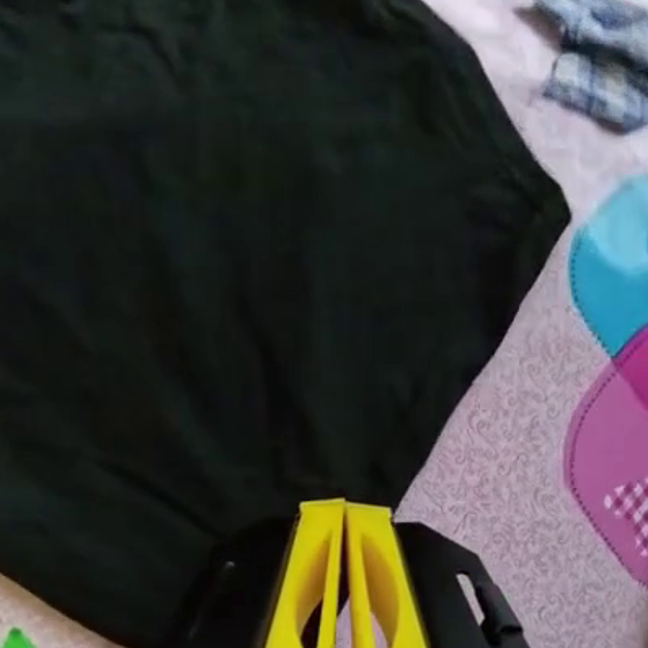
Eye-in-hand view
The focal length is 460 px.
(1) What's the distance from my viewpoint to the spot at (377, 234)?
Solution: 243 mm.
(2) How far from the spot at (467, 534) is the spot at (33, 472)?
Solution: 242 mm.
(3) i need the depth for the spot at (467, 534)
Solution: 222 mm.
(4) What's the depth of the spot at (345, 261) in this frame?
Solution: 239 mm.
